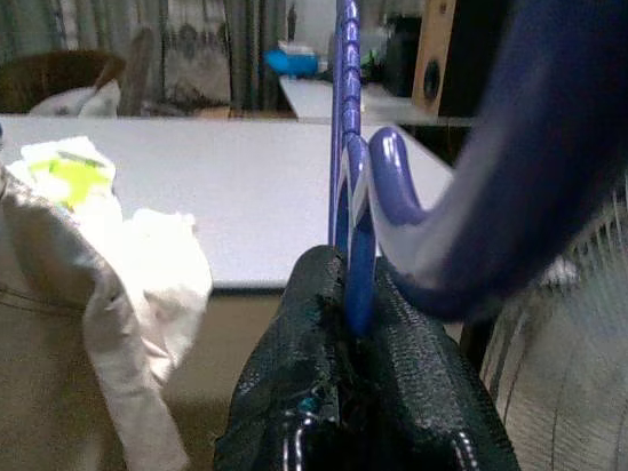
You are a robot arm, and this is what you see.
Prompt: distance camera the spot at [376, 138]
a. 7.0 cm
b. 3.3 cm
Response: a

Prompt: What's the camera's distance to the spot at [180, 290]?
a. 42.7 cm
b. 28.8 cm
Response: a

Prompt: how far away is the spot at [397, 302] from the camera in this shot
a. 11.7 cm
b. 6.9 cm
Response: b

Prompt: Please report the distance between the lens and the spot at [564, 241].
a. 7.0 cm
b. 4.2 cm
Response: b

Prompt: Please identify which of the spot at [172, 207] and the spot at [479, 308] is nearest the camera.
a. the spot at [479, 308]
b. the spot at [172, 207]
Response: a

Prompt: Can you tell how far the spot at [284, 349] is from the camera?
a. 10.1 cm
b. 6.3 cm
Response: b

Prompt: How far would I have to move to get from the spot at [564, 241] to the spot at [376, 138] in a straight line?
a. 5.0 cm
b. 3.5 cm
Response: b

